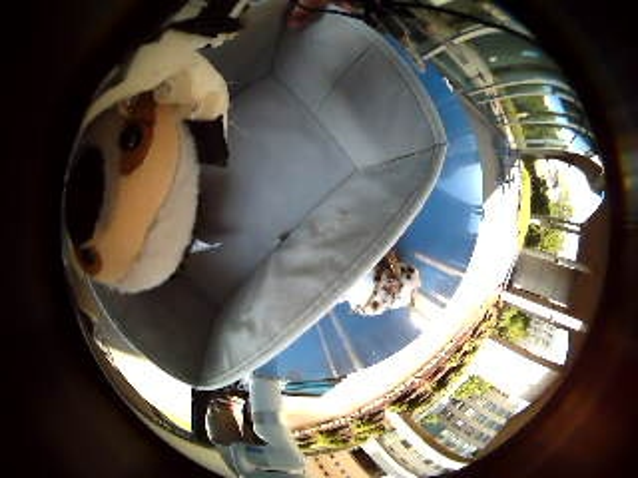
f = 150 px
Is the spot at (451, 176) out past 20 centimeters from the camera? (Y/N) Y
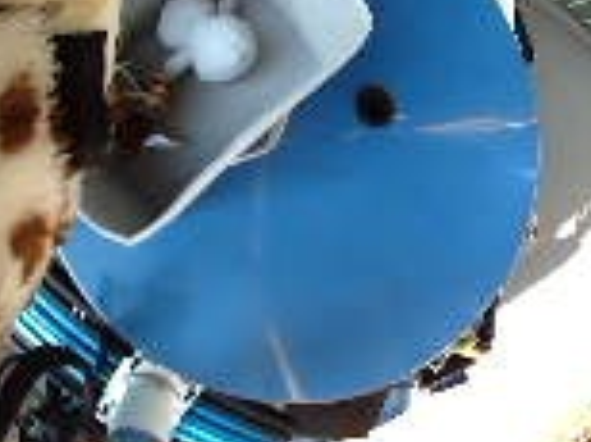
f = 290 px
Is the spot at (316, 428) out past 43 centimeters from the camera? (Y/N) Y
